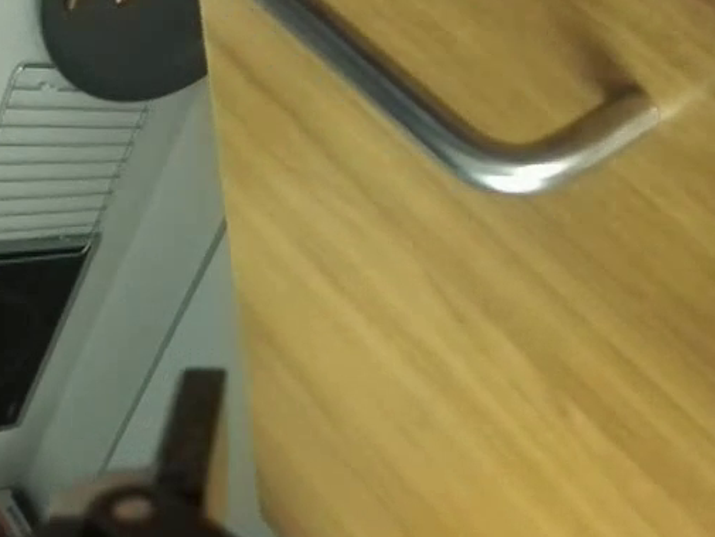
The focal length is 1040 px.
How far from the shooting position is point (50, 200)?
3.447 ft

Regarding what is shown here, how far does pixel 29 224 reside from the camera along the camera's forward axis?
3.451ft

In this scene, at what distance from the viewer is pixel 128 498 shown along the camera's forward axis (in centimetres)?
11.5

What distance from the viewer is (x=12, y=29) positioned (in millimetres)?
877

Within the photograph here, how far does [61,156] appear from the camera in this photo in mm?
1015

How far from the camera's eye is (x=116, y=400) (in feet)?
4.10

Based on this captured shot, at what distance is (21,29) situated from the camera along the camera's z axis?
2.898 ft
